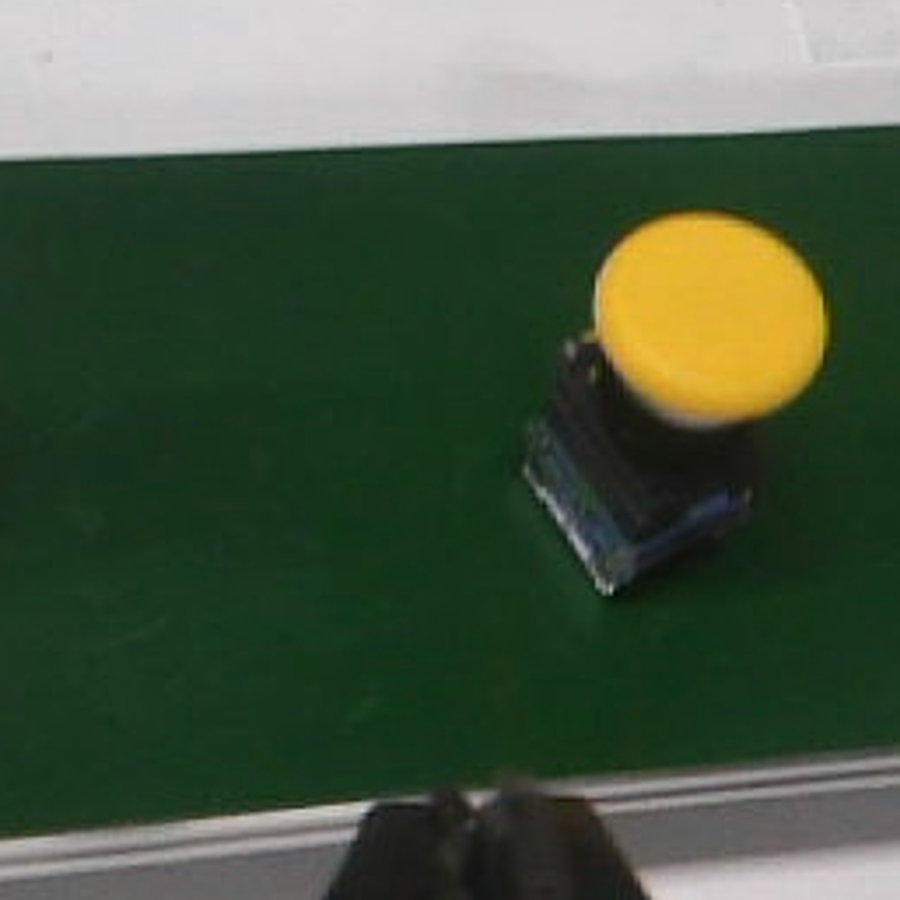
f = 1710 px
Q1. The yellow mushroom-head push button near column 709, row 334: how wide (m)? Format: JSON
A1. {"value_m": 0.037}

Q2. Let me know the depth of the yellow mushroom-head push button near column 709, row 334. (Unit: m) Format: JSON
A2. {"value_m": 0.264}

